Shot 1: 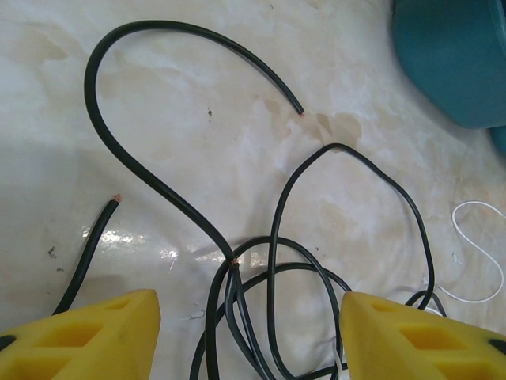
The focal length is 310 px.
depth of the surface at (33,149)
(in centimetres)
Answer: 9.8
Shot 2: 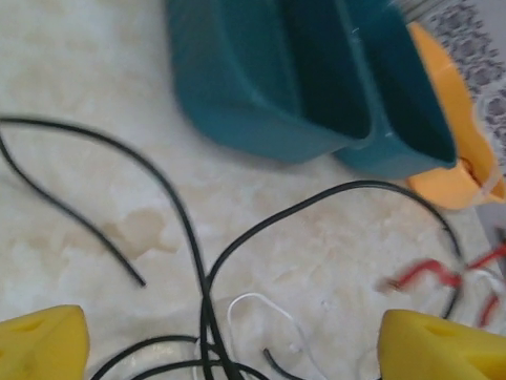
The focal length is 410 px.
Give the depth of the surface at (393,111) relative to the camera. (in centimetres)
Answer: 49.9
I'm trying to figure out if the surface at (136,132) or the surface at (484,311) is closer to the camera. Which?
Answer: surface at (136,132)
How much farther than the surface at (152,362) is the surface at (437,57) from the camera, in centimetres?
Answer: 40.7
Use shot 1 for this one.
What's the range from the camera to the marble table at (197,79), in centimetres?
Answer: 13.3
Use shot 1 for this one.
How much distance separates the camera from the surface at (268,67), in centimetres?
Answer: 15.7
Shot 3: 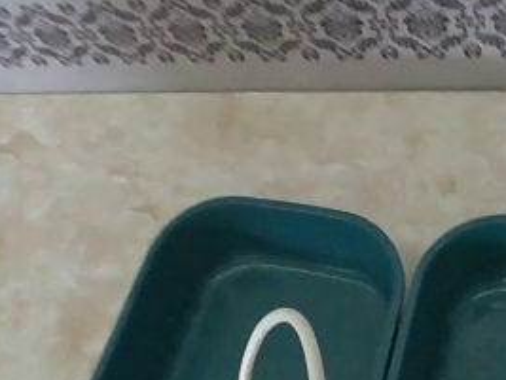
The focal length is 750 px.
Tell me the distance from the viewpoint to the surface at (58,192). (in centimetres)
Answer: 61.5
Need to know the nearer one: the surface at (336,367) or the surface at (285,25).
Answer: surface at (336,367)
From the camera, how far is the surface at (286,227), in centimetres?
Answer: 47.7
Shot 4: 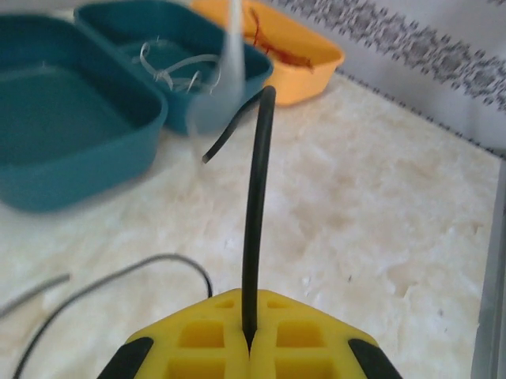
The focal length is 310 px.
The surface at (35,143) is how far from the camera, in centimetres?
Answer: 30.0
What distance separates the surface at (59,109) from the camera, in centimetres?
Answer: 34.0
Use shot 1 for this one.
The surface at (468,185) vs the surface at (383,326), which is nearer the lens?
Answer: surface at (383,326)
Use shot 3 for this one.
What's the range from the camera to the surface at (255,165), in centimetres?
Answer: 56.9
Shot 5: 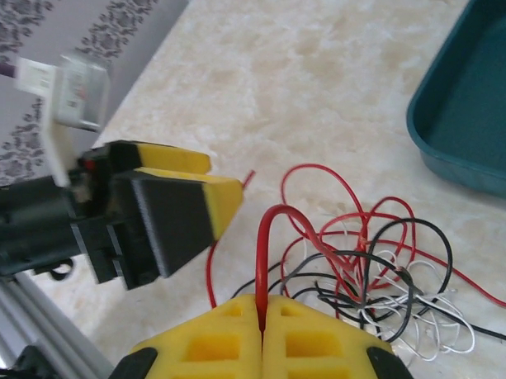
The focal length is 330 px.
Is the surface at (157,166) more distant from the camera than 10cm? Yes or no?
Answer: Yes.
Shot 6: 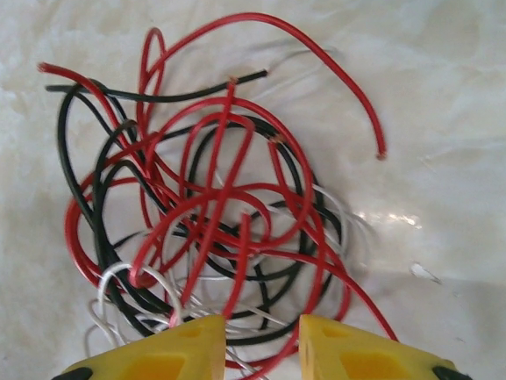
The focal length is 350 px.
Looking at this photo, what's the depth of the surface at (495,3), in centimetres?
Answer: 12.9
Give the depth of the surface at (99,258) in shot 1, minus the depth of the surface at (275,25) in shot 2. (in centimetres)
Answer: -30.1
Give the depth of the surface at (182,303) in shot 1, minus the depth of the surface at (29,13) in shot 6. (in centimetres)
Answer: -16.7
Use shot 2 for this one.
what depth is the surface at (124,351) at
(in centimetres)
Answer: 19.2
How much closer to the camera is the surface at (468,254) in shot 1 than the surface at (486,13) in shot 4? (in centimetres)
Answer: 22.1
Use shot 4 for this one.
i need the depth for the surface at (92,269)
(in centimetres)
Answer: 23.5
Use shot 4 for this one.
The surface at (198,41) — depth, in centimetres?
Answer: 46.0
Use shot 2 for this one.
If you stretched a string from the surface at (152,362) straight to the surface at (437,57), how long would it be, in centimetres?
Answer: 58.6
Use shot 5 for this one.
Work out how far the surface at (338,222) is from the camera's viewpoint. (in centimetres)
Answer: 34.4
